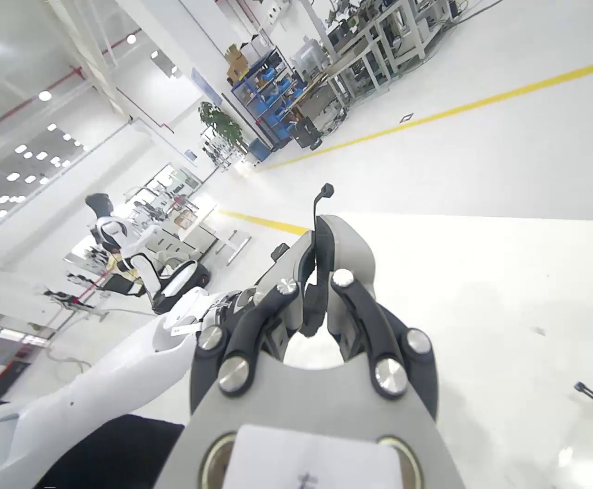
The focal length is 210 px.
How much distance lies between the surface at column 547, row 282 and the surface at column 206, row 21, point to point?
21.8 ft
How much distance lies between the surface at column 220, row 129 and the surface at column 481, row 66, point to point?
18.2 ft
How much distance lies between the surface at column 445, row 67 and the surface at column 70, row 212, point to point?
27.5 ft
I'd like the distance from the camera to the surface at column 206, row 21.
14.5 ft
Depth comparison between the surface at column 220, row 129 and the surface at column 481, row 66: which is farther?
the surface at column 220, row 129
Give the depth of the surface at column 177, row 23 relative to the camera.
13.7 ft
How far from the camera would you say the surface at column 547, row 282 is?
0.9 ft
